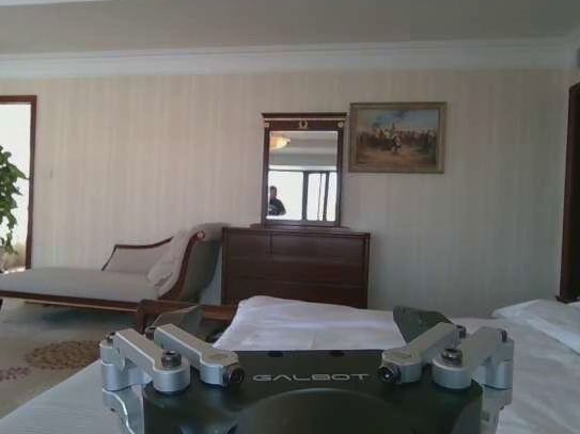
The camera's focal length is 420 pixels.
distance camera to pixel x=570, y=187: 3317 mm.
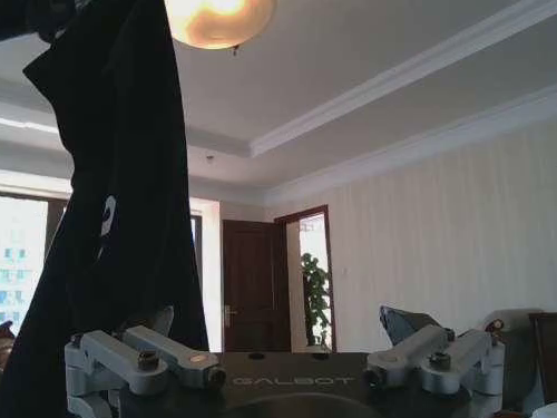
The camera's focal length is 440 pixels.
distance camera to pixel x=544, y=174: 3141 mm.
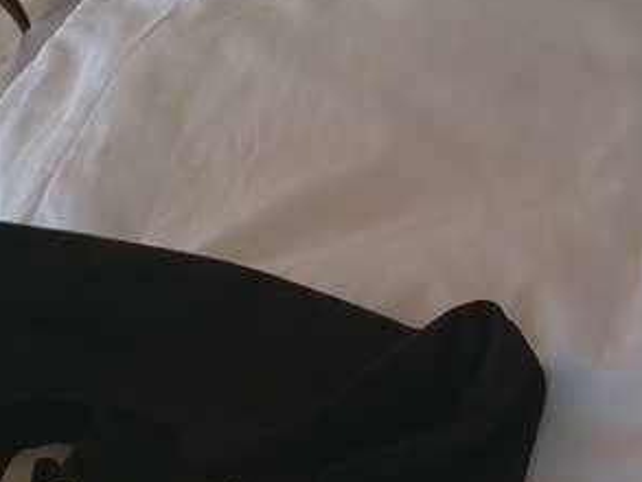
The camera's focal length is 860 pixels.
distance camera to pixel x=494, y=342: 266 mm.
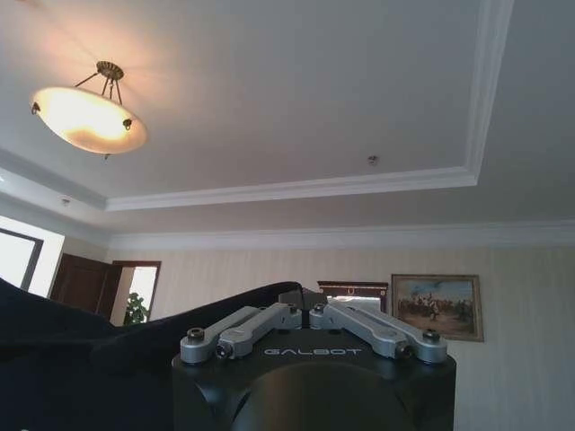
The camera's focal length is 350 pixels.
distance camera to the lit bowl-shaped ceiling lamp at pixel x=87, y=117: 1694 mm.
